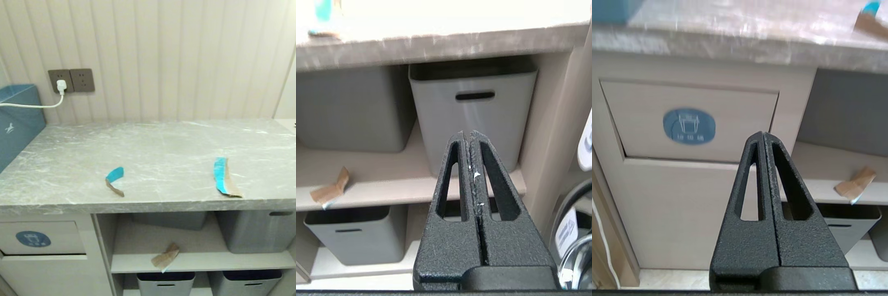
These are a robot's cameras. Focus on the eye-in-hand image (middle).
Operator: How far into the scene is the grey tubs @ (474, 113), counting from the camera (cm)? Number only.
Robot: 55.7
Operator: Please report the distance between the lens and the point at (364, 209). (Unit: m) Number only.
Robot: 0.932
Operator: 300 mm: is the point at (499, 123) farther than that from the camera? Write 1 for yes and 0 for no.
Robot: 1
